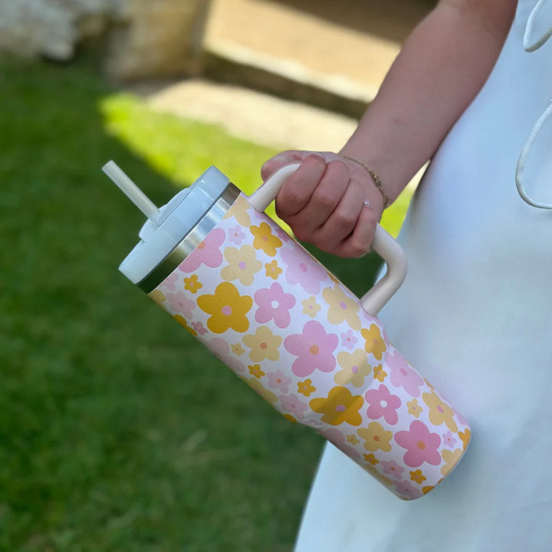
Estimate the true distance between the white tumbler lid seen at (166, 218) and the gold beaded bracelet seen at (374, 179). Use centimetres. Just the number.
18.1

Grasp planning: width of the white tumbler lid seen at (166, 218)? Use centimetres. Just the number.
9.4

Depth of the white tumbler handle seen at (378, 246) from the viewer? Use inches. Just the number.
32.9

